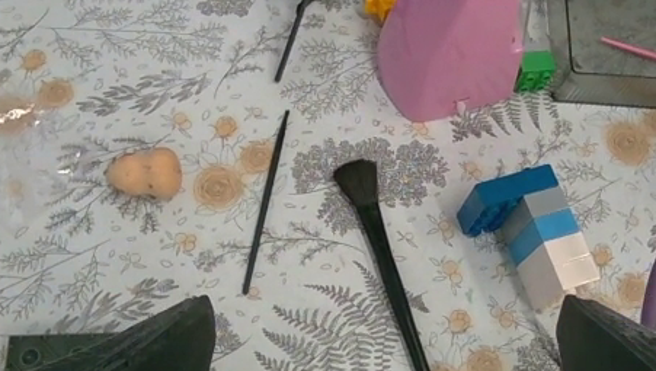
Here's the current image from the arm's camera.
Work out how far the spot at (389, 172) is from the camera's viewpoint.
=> 0.532 m
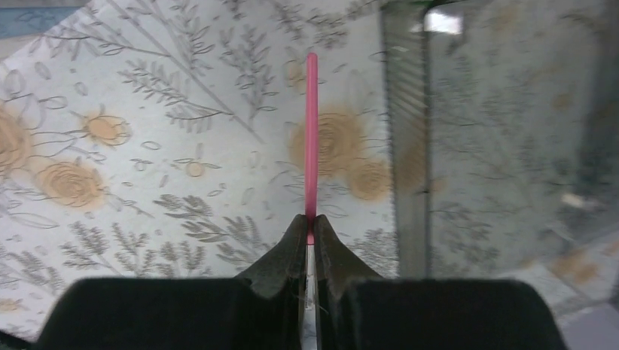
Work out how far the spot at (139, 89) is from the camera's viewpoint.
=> 0.160 m
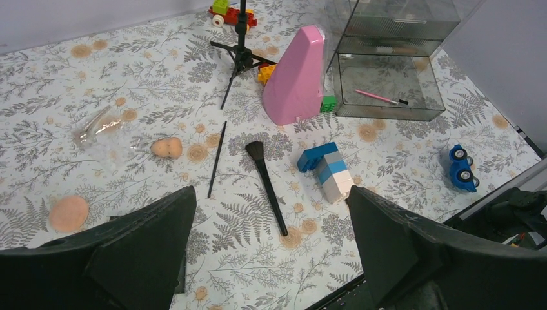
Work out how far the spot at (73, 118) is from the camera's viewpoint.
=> 0.534 m
